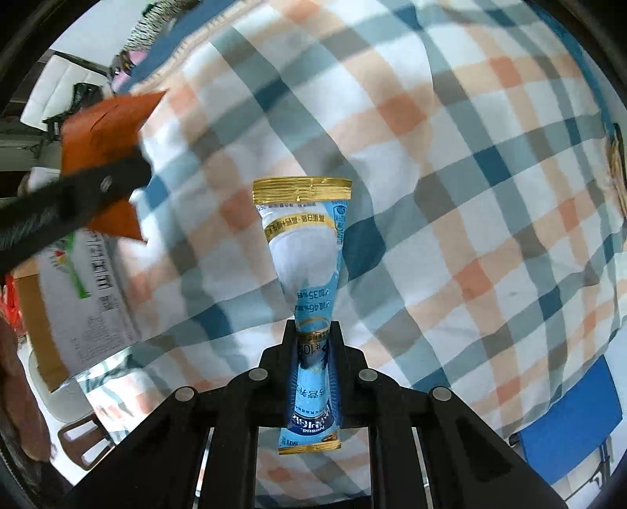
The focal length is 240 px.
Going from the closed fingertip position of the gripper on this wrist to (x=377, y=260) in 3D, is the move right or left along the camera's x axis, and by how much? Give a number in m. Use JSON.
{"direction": "right", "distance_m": 0.048}

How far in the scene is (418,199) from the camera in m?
0.161

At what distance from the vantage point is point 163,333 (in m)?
0.219

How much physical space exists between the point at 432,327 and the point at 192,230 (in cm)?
22.5

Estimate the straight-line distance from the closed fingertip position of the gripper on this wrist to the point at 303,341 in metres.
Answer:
0.029

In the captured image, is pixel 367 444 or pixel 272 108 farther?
pixel 367 444

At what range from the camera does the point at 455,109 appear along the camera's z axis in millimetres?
144

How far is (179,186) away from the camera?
0.197 m

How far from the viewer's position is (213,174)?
189mm

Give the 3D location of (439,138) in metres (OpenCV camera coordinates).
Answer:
(0.099, -0.099, 0.150)

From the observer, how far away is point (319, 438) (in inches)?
3.99

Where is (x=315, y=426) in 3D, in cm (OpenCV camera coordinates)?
(0.2, 8.1, 10.1)

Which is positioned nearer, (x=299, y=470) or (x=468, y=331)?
(x=468, y=331)

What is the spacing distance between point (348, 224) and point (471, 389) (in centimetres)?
20.1

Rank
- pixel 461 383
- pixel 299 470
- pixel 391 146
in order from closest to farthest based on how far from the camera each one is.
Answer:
pixel 391 146, pixel 461 383, pixel 299 470

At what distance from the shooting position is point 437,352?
0.177m

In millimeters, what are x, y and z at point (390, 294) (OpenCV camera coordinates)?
(60, 22, 177)

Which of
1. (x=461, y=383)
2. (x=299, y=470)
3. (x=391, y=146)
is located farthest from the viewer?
(x=299, y=470)

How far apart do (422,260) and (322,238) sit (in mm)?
114

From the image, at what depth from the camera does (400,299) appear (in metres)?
0.177

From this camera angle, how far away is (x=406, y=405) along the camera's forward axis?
6.1 centimetres

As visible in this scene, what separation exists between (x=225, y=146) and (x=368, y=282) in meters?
0.166

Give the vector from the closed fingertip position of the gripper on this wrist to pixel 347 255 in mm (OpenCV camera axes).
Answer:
(25, -43, 47)

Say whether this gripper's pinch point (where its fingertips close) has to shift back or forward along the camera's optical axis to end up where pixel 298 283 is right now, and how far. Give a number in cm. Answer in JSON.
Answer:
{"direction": "back", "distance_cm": 3.7}

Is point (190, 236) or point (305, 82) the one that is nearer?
point (305, 82)

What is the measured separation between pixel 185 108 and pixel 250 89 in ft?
0.245

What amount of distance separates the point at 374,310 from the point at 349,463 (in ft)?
0.647
